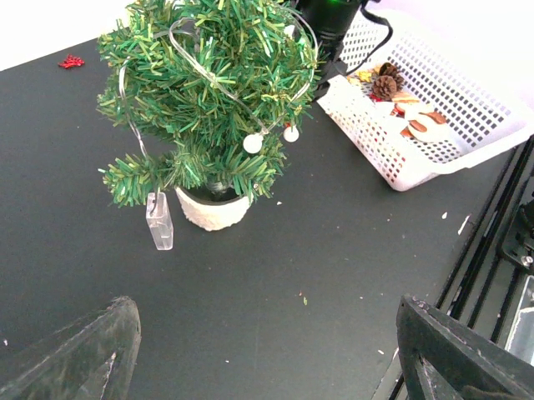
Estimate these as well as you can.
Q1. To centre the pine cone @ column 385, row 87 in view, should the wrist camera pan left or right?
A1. right

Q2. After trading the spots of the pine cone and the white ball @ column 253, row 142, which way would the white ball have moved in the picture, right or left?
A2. right

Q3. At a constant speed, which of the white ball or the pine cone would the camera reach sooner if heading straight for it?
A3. the white ball

